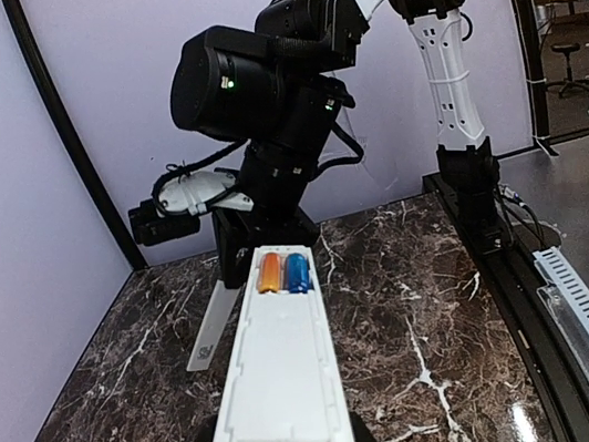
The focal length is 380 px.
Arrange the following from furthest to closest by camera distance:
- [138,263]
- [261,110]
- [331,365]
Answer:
[138,263]
[261,110]
[331,365]

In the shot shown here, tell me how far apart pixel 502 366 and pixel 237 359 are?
1.229 feet

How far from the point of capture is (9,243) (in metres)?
0.56

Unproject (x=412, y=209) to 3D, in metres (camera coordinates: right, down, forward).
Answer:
(0.223, -0.021, 0.697)

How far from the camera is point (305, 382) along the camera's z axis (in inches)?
3.49

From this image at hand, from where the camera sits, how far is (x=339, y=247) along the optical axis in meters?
0.67

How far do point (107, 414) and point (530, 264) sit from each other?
65.1cm

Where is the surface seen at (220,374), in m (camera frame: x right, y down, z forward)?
(-0.100, 0.212, 0.488)

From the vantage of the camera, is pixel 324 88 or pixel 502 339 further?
pixel 502 339

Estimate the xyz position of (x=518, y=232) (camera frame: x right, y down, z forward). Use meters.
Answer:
(0.353, 0.016, 0.527)

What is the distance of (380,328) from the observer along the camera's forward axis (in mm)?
474

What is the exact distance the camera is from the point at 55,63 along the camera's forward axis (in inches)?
27.71

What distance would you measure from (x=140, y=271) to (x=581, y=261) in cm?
87.7

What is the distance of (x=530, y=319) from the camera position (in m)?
0.39

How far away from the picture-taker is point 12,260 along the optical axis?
557 mm

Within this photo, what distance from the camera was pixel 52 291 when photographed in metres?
0.63

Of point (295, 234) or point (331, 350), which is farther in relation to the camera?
point (295, 234)

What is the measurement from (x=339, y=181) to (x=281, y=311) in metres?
0.71

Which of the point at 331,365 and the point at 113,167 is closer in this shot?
the point at 331,365

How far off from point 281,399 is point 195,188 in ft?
0.74

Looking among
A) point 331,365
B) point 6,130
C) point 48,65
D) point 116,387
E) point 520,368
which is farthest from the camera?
point 48,65

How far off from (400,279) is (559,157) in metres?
0.47

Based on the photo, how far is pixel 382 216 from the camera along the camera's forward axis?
2.331 feet
